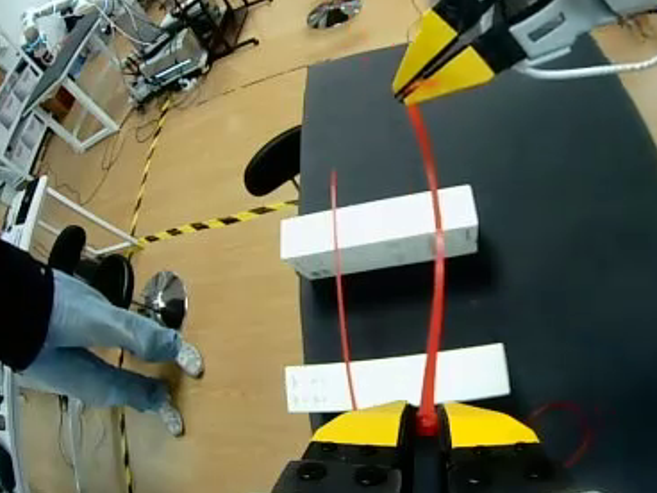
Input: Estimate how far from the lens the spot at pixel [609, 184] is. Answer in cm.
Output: 50.5 cm
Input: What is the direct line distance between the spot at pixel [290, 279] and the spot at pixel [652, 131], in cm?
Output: 177.6 cm
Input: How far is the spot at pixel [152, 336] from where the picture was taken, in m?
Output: 1.420 m
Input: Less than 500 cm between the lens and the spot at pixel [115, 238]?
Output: yes
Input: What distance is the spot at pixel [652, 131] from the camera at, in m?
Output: 1.194 m
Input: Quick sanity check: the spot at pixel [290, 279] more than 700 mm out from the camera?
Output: yes
